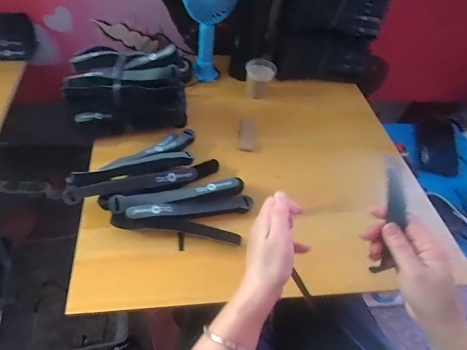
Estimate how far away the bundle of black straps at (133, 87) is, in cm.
54.4
